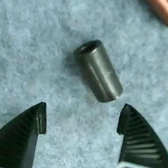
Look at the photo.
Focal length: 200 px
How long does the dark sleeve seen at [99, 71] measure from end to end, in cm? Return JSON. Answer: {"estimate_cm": 3.8}
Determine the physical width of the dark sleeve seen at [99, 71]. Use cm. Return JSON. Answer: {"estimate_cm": 1.7}
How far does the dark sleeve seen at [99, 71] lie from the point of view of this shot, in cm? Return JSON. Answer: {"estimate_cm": 11.2}
